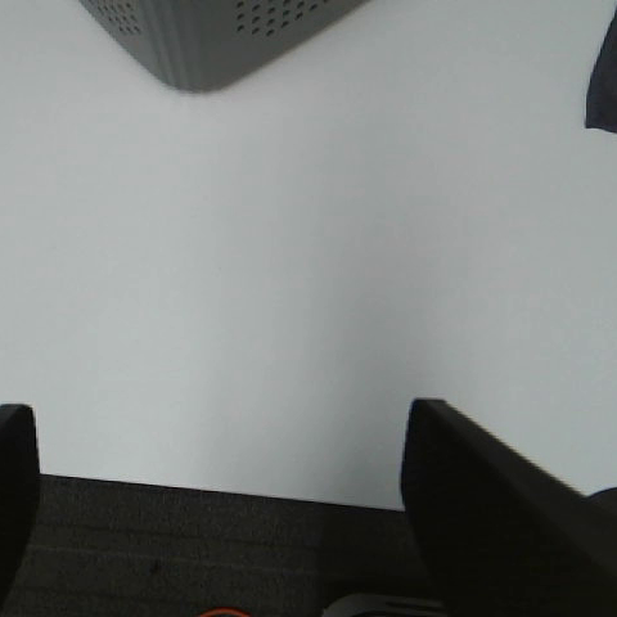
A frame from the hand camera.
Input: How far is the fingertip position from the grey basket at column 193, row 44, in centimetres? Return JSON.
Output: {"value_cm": 29.0}
